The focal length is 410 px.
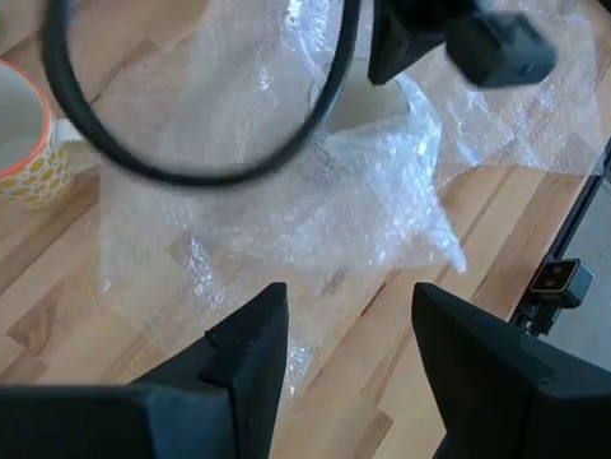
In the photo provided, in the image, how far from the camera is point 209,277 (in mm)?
372

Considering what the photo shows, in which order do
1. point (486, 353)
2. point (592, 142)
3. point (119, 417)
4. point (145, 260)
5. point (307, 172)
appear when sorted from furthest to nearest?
1. point (592, 142)
2. point (307, 172)
3. point (145, 260)
4. point (486, 353)
5. point (119, 417)

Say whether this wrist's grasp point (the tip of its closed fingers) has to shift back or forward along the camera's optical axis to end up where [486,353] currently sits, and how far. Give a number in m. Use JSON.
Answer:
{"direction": "back", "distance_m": 0.041}

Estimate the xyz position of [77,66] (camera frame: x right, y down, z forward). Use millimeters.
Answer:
(-210, -149, 383)

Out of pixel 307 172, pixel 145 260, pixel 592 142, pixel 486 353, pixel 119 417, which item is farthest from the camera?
pixel 592 142

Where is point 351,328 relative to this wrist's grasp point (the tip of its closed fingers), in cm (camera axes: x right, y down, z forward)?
(3.1, 7.5, 28.5)

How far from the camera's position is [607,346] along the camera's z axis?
1412mm

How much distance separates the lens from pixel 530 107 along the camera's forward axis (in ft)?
1.659

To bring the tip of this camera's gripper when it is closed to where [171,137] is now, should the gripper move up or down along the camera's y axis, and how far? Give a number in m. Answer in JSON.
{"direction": "up", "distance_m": 0.107}

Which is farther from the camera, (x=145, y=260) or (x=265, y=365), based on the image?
(x=145, y=260)

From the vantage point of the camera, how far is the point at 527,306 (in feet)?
1.443

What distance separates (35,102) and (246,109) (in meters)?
0.181

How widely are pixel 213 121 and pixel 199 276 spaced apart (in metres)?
0.150

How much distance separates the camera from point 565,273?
0.413 m

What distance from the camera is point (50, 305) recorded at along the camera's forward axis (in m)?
0.337

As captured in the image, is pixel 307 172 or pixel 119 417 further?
pixel 307 172

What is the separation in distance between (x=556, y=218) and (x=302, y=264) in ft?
1.042

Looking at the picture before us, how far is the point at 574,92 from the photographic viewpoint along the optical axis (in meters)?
0.530

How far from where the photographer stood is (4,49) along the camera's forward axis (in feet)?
1.216

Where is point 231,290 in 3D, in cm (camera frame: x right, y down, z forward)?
(-6.7, 5.5, 37.4)

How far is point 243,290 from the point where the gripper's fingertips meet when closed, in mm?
279

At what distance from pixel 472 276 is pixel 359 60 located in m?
0.267

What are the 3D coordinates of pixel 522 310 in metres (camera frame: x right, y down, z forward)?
(0.237, 0.088, 0.440)

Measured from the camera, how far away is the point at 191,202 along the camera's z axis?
1.255 ft

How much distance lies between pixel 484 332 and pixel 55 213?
1.220 ft

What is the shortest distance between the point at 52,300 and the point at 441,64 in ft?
1.543

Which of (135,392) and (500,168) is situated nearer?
(135,392)
